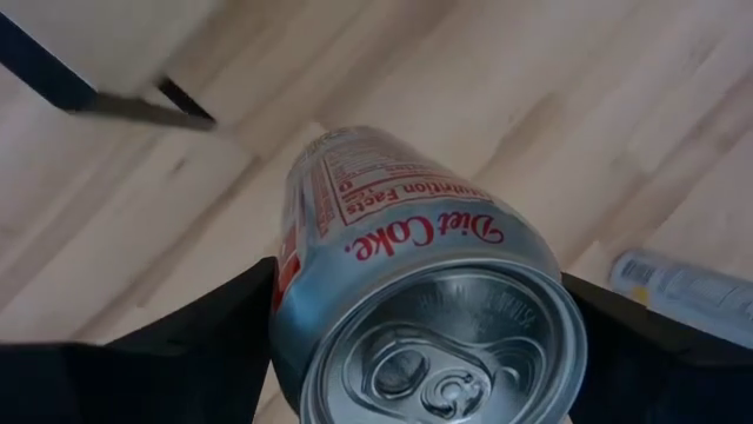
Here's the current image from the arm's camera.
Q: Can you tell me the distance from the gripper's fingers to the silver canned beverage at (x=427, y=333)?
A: 1.7 inches.
